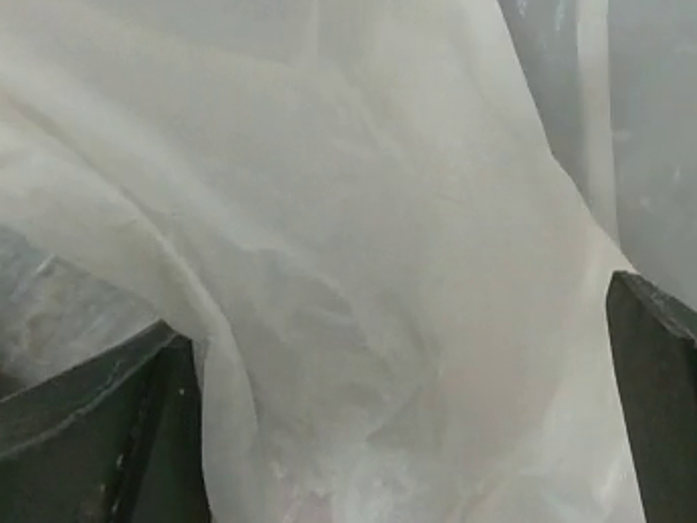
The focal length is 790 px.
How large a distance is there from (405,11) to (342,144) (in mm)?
44

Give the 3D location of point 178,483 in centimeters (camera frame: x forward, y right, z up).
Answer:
(11.1, -2.2, -2.9)

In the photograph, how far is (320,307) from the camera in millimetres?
229

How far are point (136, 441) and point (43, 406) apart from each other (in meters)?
0.01

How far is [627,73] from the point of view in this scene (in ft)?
0.79

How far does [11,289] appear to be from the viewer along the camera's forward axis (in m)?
0.26

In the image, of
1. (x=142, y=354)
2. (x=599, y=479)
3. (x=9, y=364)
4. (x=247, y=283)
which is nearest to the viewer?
(x=142, y=354)

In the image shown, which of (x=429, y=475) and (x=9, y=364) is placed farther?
(x=9, y=364)

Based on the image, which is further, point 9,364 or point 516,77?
point 9,364

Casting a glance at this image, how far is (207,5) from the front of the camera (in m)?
0.23

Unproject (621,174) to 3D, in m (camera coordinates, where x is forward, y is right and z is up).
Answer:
(0.248, 0.089, 0.028)

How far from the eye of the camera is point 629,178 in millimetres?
248

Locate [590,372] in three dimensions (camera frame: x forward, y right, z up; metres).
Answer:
(0.244, 0.076, -0.035)

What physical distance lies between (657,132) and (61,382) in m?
0.20

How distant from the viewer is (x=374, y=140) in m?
0.23

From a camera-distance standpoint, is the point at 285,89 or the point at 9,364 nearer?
the point at 285,89

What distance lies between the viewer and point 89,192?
0.23 metres

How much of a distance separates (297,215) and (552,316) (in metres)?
0.08

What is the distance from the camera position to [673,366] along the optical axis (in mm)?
107

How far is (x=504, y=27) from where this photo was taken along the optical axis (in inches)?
8.95

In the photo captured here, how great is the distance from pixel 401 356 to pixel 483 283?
0.03 meters

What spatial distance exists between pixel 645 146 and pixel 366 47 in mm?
96

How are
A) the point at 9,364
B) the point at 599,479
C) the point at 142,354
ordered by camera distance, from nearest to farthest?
the point at 142,354
the point at 599,479
the point at 9,364
